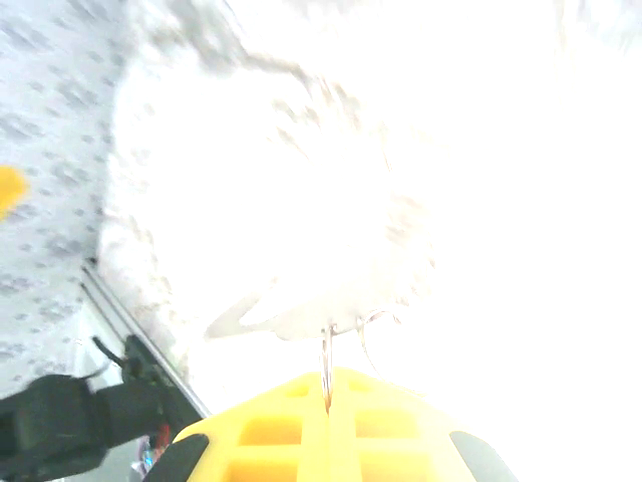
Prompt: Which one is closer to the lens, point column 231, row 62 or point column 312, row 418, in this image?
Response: point column 312, row 418

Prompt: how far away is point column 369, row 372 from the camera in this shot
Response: 25.4 centimeters

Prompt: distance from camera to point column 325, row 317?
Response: 27.8 centimeters

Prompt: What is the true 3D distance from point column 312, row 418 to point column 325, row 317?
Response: 21.0 centimeters

